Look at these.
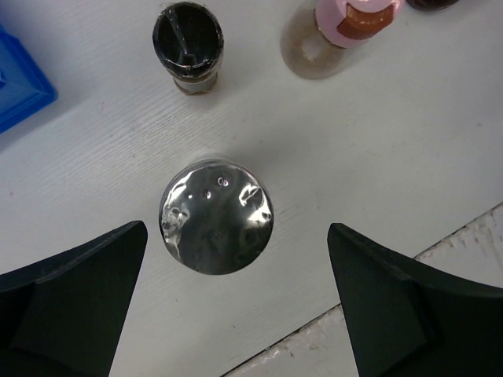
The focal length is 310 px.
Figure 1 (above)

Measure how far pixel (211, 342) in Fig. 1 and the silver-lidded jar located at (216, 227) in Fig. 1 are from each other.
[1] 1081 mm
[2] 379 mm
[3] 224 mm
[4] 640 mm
3
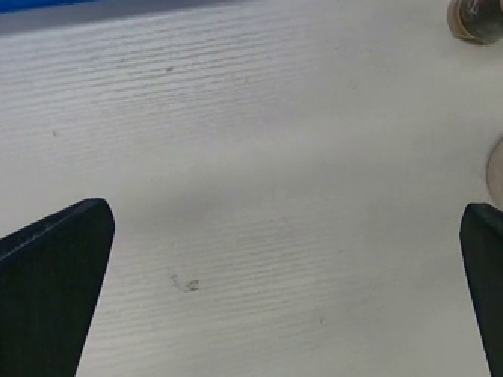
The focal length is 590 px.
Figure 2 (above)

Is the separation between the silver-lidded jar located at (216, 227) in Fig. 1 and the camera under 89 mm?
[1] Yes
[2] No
2
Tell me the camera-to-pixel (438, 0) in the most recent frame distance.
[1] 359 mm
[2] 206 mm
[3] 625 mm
1
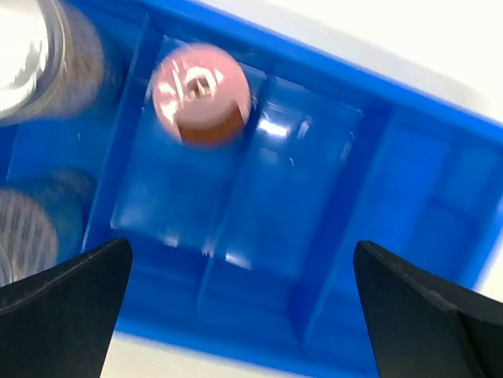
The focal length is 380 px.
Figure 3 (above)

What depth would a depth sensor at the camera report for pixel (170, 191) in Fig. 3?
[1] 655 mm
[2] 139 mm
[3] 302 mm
3
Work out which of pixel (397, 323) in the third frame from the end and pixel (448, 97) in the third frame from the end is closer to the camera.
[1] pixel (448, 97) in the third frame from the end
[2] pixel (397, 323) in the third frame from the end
2
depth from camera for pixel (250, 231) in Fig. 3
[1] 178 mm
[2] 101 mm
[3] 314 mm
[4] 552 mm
3
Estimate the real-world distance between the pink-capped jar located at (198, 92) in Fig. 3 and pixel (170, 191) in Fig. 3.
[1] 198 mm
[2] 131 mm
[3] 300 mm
2
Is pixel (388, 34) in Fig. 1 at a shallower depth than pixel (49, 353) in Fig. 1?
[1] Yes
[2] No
2
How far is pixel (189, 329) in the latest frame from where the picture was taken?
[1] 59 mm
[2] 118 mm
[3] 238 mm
3
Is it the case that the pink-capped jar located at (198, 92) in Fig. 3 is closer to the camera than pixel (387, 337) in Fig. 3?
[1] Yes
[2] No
2
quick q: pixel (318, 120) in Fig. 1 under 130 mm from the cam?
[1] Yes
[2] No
2
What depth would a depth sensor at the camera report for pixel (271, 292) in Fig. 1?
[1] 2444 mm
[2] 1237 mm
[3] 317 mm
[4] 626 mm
3
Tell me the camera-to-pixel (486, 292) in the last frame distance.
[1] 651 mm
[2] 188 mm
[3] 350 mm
3
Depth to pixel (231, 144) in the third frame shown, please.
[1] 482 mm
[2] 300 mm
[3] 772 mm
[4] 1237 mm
2
